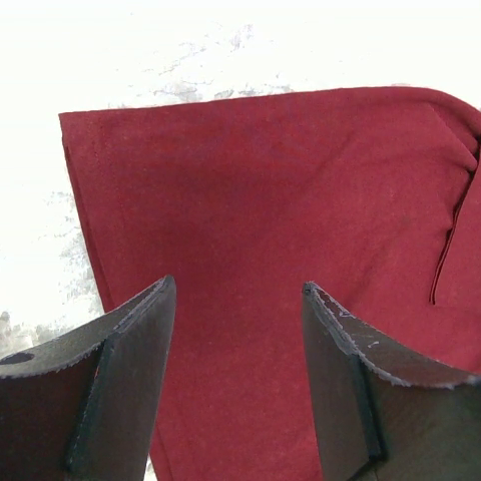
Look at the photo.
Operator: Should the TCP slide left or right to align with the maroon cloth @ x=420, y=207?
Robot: Right, that's it.
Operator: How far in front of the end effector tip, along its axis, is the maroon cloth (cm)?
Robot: It's 15.1 cm.
